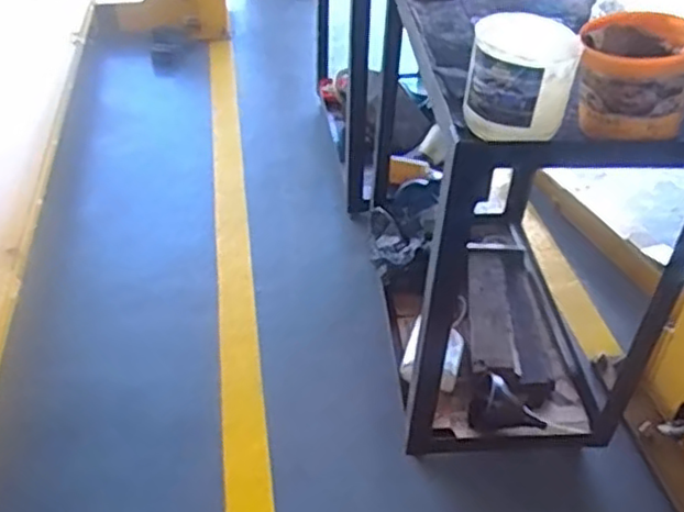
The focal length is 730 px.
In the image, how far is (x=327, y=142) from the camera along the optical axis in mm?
2893

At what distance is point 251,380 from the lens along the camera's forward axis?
6.375 feet

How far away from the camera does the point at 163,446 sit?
178.2 cm

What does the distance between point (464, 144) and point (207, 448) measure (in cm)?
103.2

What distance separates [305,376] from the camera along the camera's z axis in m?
1.90

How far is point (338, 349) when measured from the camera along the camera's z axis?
1.94 meters

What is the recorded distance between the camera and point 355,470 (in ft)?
5.45

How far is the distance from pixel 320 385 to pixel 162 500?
1.523 feet

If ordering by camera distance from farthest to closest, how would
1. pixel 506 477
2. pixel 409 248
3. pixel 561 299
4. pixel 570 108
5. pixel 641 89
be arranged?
1. pixel 561 299
2. pixel 409 248
3. pixel 506 477
4. pixel 570 108
5. pixel 641 89

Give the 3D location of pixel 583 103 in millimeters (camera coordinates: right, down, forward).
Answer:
(402, -254, 1217)

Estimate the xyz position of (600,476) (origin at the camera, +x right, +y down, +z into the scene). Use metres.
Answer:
(0.581, 0.495, 1.647)

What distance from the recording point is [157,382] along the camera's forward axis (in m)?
1.92

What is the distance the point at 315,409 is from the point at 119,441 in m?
0.49

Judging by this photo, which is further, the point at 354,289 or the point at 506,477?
the point at 354,289

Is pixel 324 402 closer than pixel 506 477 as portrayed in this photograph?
No

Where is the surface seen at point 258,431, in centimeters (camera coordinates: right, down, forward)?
(-20.5, 43.3, 180.7)

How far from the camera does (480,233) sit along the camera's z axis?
2.37 meters

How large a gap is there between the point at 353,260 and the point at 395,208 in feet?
0.68

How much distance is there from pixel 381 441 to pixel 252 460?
31.9 cm

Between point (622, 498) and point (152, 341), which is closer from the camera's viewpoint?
point (622, 498)

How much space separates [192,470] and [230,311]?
1.773 ft

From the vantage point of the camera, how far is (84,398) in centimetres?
187.2

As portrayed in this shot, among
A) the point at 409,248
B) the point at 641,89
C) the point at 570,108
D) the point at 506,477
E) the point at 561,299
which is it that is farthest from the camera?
the point at 561,299
